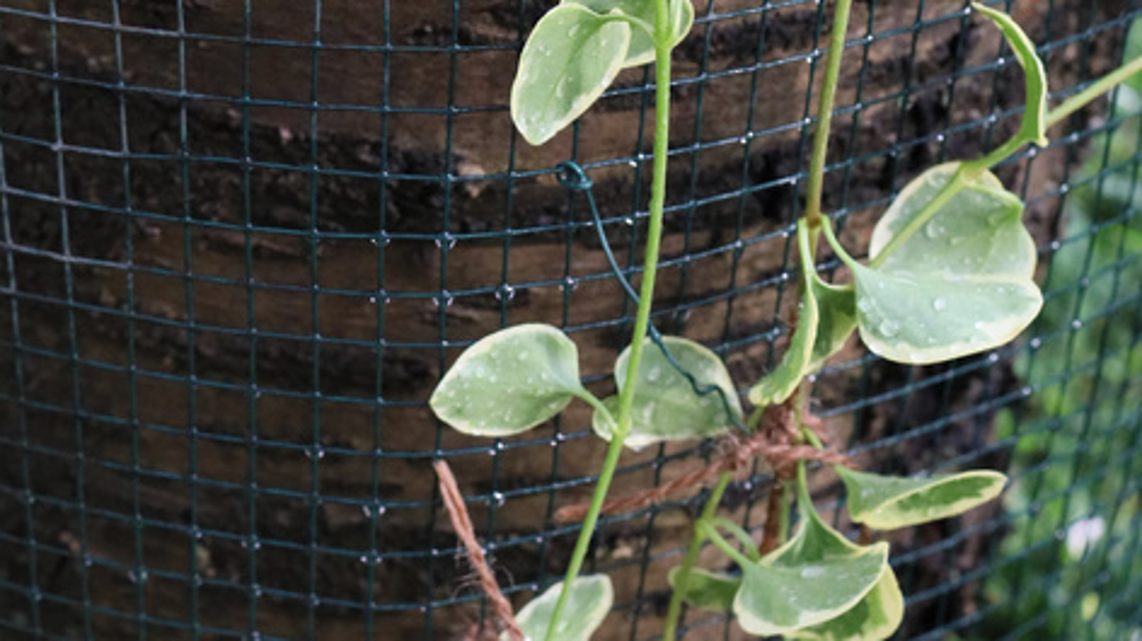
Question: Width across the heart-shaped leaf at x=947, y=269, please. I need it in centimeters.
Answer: I'd put it at 3.9 cm.

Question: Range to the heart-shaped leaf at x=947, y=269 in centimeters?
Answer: Roughly 75.3 cm.

